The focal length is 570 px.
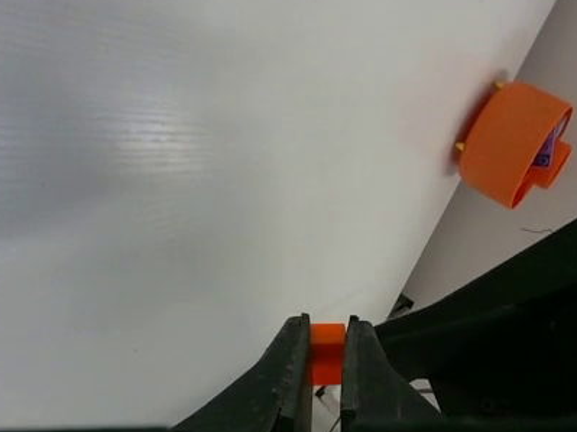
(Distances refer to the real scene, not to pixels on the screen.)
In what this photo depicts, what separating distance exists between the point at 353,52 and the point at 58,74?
0.214 metres

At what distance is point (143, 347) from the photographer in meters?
0.370

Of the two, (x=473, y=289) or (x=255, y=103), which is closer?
(x=473, y=289)

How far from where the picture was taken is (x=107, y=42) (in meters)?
0.234

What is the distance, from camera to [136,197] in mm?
292

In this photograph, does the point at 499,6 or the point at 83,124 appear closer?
the point at 83,124

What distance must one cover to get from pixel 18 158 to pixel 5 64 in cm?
3.7

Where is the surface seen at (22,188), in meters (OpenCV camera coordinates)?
(-0.104, -0.010, 0.238)

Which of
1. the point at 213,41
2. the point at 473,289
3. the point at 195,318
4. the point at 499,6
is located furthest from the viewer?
the point at 499,6

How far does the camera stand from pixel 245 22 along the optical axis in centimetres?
28.8

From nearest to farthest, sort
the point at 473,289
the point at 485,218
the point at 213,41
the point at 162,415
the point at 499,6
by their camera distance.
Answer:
1. the point at 473,289
2. the point at 213,41
3. the point at 162,415
4. the point at 499,6
5. the point at 485,218

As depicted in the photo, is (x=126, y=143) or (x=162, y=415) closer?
(x=126, y=143)

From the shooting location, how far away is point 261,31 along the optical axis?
0.984ft

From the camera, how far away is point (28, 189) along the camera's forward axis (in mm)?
240

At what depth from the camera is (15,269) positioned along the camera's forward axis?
0.838 ft

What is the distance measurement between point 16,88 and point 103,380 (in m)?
0.200

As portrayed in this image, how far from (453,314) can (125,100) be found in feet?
0.551

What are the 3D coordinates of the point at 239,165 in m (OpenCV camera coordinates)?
(-0.028, -0.030, 0.349)

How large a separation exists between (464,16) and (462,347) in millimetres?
407

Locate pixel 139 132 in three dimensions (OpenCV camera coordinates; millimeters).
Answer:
(-67, -38, 271)

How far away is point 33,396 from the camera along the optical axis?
30.9cm

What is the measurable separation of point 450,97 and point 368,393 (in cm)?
54.5

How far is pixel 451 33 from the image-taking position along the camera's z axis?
1.644 ft
